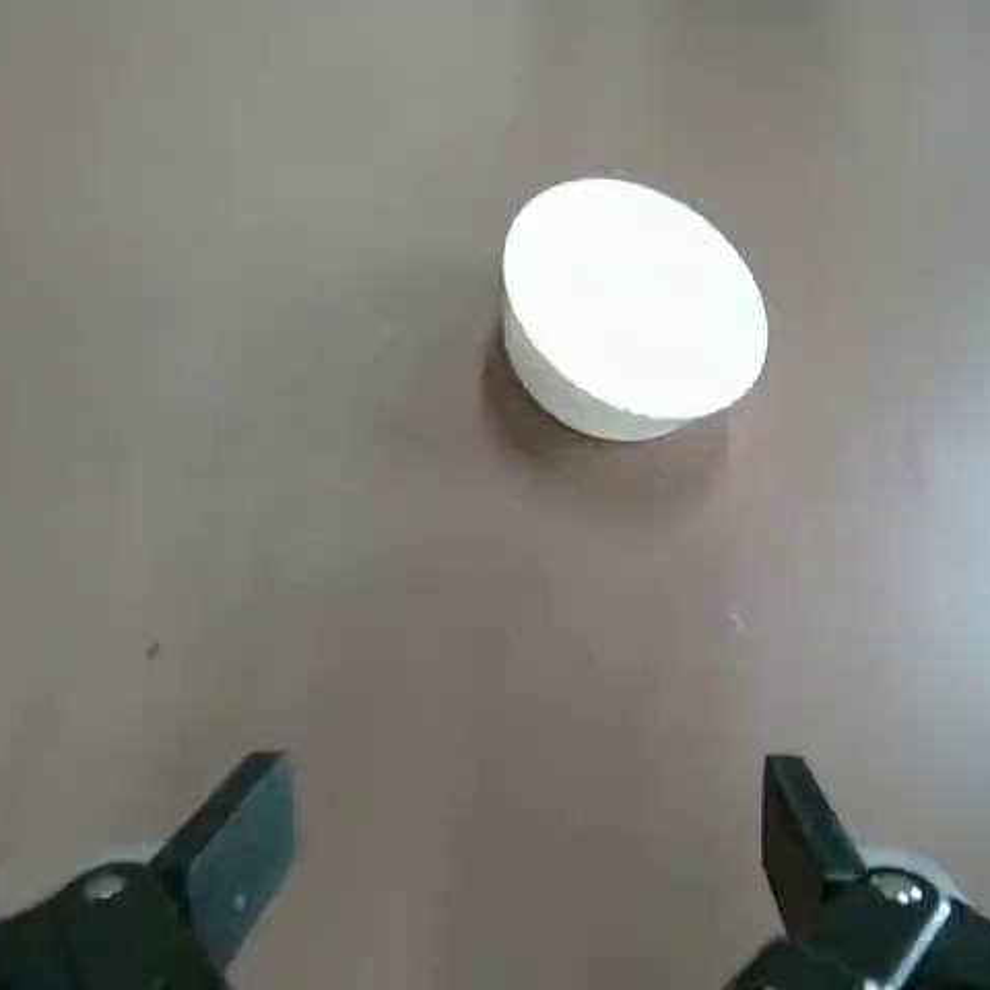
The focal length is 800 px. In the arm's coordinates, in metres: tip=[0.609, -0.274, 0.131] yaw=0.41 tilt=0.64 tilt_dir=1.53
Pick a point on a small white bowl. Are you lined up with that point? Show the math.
Small white bowl: pixel (634, 308)
Where the gripper would land, going straight down: (436, 812)
Offset right in the image ~ 0.074 m
Offset up in the image ~ 0.226 m
Image right, in the arm's axes = (cos(yaw), sin(yaw)) = (cos(0.41), sin(0.41)) = (0.917, 0.399)
Image up, in the arm's axes = (-sin(yaw), cos(yaw)) = (-0.399, 0.917)
Move = offset right * image right + offset up * image up = 0.074 * (0.917, 0.399) + 0.226 * (-0.399, 0.917) = (-0.022, 0.237) m
Target = tip + move = (0.609, -0.274) + (-0.022, 0.237) = (0.587, -0.037) m
Distance to move = sqrt((-0.022)**2 + 0.237**2) = 0.238 m
Lined up (within 0.02 m)? 0.238 >= 0.02, so no
